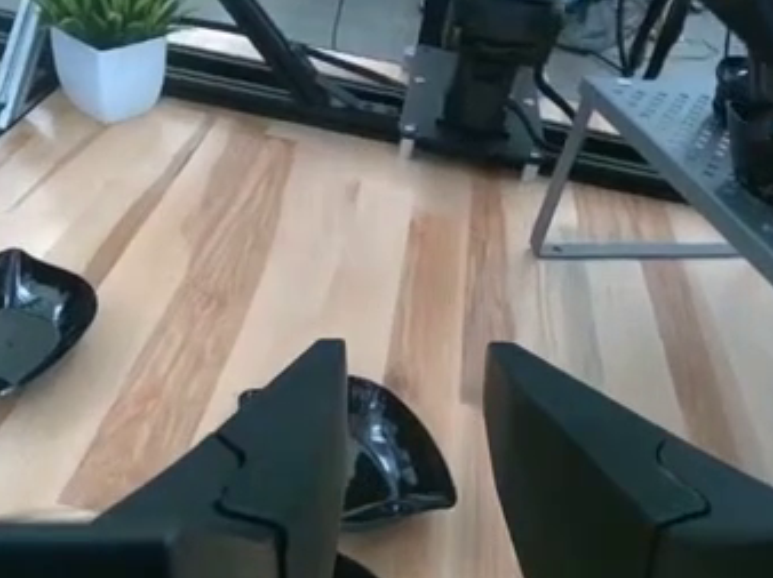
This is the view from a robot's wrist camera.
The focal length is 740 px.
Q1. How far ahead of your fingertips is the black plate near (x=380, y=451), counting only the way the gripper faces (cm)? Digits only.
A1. 19.3

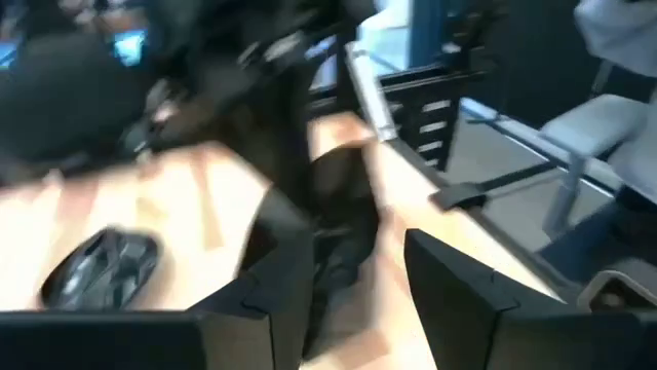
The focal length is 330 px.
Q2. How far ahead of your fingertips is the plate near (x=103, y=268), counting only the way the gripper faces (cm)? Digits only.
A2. 12.8

